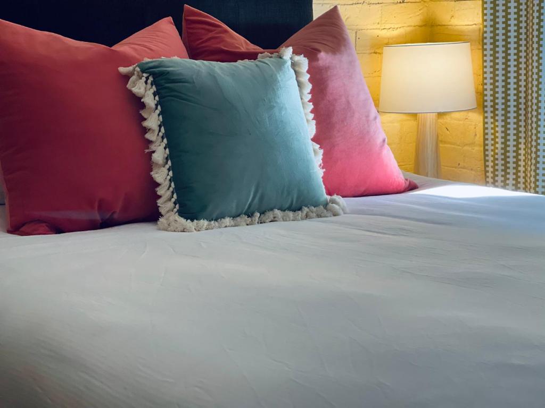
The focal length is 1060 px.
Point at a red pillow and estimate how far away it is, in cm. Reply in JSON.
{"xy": [329, 100], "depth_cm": 296.7}
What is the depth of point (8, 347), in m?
2.010
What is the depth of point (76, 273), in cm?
219.0
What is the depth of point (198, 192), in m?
2.553
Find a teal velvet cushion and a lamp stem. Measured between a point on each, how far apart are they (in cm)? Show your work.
Teal velvet cushion: pixel (231, 141), depth ≈ 259.0 cm
Lamp stem: pixel (427, 146), depth ≈ 379.1 cm
Difference across the image ≈ 65.5 cm
Depth difference = 379.1 - 259.0 = 120.1 cm
Distance = √(difference across the image² + depth difference²) = √(65.5² + 120.1²) = 136.8 cm
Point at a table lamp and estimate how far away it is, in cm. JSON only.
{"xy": [427, 91], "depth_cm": 364.6}
